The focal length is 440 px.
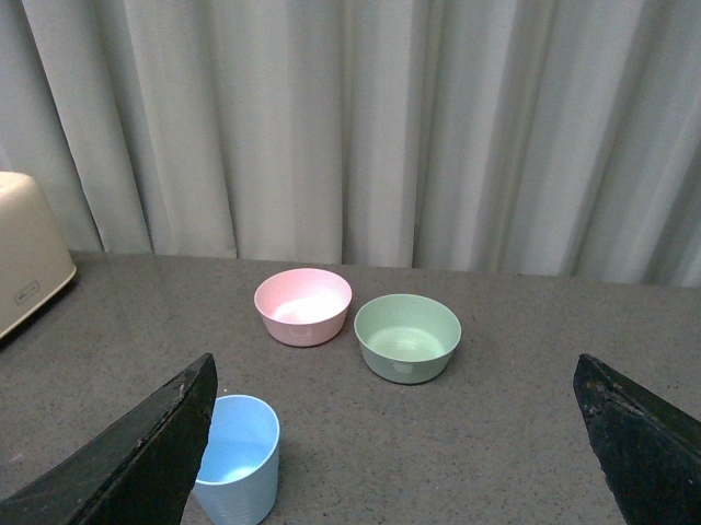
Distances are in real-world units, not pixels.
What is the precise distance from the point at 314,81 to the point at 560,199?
38.4cm

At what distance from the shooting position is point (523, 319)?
57.2 centimetres

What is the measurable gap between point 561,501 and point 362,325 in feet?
0.836

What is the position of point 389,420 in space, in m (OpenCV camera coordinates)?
(0.038, 0.151, 0.429)

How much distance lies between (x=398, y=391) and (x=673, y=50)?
0.538 meters

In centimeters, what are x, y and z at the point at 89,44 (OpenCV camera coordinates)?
(-32.8, -28.1, 54.1)

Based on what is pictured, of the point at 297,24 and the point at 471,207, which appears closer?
the point at 297,24

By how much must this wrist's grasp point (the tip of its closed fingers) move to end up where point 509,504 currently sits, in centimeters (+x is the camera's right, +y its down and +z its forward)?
(12.3, 17.3, 25.5)

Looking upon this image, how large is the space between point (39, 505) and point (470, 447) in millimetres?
400

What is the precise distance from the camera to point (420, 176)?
2.094 feet

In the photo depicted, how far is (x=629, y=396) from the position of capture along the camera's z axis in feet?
0.269

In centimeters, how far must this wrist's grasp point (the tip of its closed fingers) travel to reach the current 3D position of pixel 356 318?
39.7

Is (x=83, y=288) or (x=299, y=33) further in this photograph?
(x=83, y=288)

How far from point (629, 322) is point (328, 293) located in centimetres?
40.0

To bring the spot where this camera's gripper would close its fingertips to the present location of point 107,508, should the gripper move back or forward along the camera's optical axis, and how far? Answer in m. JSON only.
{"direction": "back", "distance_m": 0.038}

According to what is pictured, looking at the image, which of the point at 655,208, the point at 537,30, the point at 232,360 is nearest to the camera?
the point at 232,360

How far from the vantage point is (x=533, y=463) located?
1.275ft

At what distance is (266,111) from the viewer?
0.586 m

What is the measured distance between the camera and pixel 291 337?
0.509m

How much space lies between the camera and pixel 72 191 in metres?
0.666

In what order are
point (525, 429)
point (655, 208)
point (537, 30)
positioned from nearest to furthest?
point (525, 429), point (537, 30), point (655, 208)

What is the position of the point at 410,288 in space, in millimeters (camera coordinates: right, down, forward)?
(86, 30, 636)

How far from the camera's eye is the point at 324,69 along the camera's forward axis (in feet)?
1.818

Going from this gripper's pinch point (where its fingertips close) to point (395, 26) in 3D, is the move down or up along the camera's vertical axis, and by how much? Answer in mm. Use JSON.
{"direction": "up", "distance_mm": 312}

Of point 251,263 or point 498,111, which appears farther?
point 251,263

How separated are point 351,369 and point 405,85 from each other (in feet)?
1.168

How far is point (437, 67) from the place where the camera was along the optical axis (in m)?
0.580
